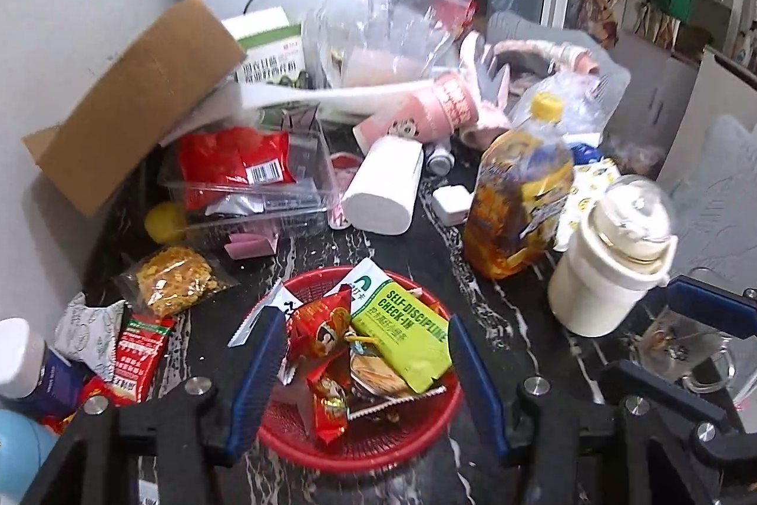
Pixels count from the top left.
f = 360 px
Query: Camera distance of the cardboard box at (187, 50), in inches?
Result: 10.6 in, roughly.
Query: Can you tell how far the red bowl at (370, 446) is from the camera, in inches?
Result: About 9.1 in from the camera.
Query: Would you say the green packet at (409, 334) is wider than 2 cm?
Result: yes
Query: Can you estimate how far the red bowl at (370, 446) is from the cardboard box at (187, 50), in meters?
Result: About 0.360 m apart.
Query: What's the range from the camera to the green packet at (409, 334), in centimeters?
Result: Depth: 24.6 cm.
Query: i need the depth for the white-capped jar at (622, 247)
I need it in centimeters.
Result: It's about 23.9 cm away.
